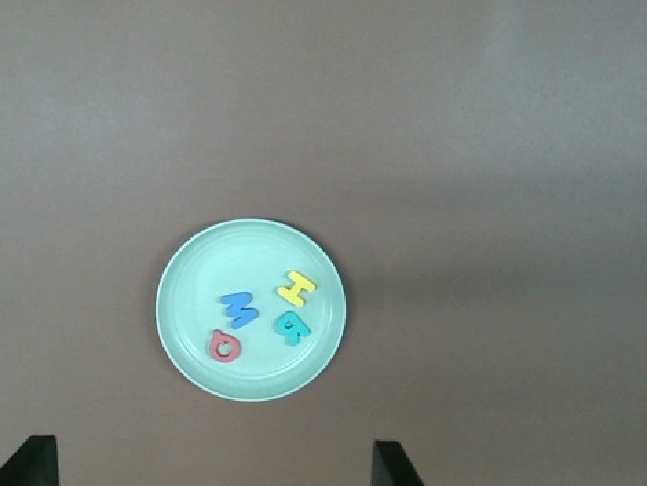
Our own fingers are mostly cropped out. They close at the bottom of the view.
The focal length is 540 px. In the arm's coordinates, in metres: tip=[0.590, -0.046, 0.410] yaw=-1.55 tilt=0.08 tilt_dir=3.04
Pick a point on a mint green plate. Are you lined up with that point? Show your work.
Mint green plate: at (237, 256)
Where the gripper would land: (243, 260)
Error right in the image ≈ -0.006 m
Error up in the image ≈ 0.005 m
Image right, in the arm's axes = (cos(yaw), sin(yaw)) = (cos(-1.55), sin(-1.55)) = (0.021, -1.000)
Image up, in the arm's axes = (-sin(yaw), cos(yaw)) = (1.000, 0.021)
Move = error right × image right + error up × image up = -0.006 × (0.021, -1.000) + 0.005 × (1.000, 0.021) = (0.005, 0.006) m
Target = tip + move = (0.590, -0.046) + (0.005, 0.006) = (0.595, -0.040) m
Distance to move = √(0.005² + 0.006²) = 0.008 m
Lined up (within 0.02 m)? 0.008 < 0.02, so yes
